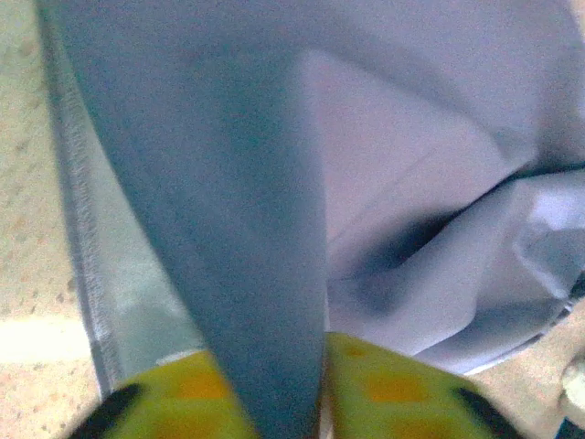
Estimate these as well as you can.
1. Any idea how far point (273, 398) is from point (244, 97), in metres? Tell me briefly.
The vector from point (273, 398) to point (244, 97) has a length of 0.108 m.
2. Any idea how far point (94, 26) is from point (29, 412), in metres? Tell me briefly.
The vector from point (94, 26) to point (29, 412) has a length of 0.154 m.
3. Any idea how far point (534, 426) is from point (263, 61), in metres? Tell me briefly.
The vector from point (534, 426) to point (263, 61) has a length of 0.614 m.
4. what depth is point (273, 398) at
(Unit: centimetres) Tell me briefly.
The range from the camera to point (273, 398) is 7.5 cm.
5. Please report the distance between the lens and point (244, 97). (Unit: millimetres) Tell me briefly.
Point (244, 97) lies at roughly 140 mm from the camera.
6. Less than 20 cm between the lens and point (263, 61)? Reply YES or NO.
YES
